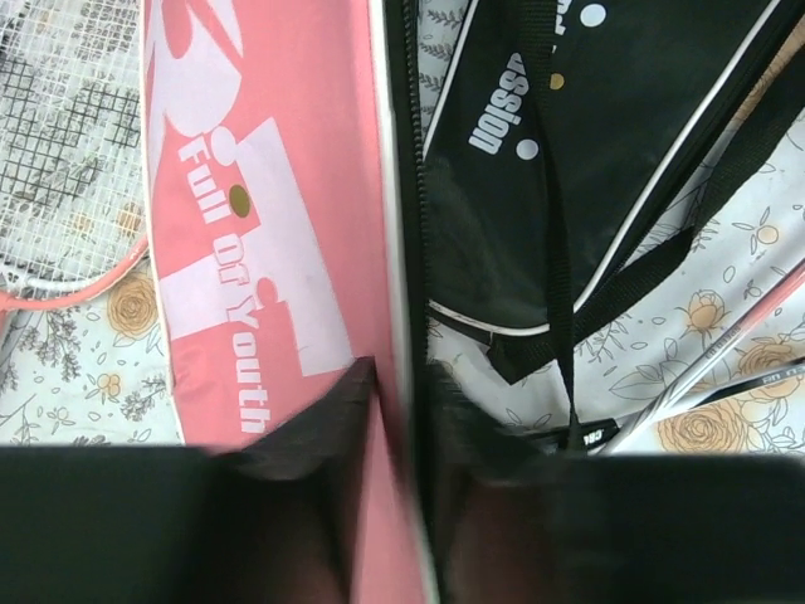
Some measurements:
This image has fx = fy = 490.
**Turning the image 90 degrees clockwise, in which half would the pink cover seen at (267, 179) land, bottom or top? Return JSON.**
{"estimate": "top"}

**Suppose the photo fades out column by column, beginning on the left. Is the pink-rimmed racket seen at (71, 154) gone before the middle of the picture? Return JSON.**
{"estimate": "yes"}

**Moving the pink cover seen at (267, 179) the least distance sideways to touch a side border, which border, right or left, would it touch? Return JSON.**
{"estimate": "left"}

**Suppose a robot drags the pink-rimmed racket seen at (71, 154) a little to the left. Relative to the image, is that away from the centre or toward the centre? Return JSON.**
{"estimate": "away from the centre"}

